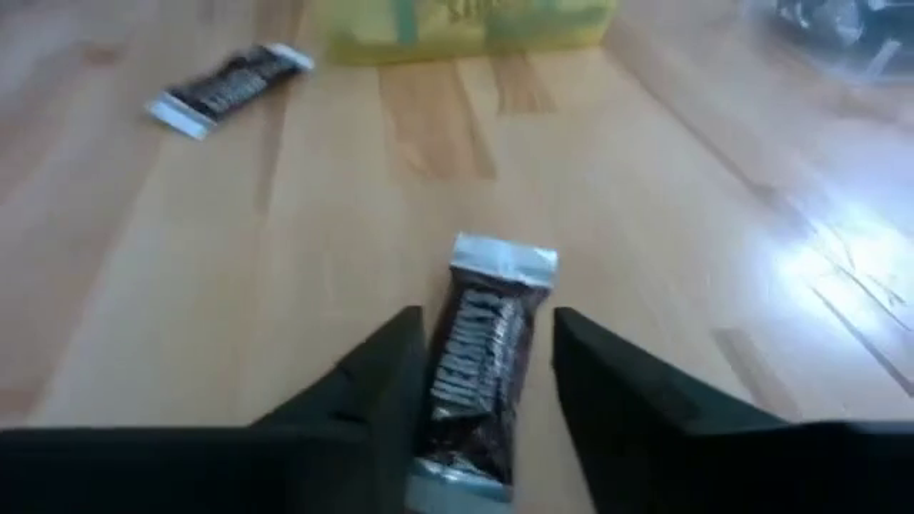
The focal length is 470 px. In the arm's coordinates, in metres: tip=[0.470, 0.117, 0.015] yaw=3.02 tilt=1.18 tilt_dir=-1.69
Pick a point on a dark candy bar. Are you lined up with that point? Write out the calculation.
Dark candy bar: pixel (476, 367)
Spot straight below the gripper: (496, 358)
Gap right in the image ≈ -0.005 m
Gap up in the image ≈ -0.003 m
Image right, in the arm's axes = (cos(yaw), sin(yaw)) = (cos(3.02), sin(3.02)) = (-0.993, 0.121)
Image up, in the arm's axes = (-sin(yaw), cos(yaw)) = (-0.121, -0.993)
Move = gap right · image right + gap up · image up = -0.005 · (-0.993, 0.121) + (-0.003) · (-0.121, -0.993) = (0.005, 0.002) m
Target = tip + move = (0.470, 0.117) + (0.005, 0.002) = (0.475, 0.119) m
Length of the move = √(0.005² + 0.002²) = 0.005 m
Lined up (within 0.02 m)? 0.005 < 0.02, so yes
